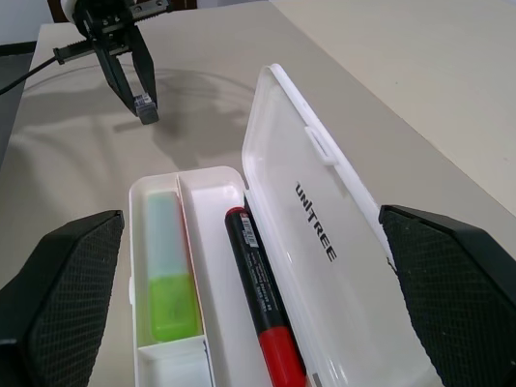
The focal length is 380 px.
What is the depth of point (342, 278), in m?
0.182
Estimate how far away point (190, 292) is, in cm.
22.4
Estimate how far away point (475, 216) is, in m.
0.277
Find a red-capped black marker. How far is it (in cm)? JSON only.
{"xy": [286, 372], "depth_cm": 18.8}
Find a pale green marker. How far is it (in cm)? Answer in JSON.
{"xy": [174, 307], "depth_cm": 21.5}
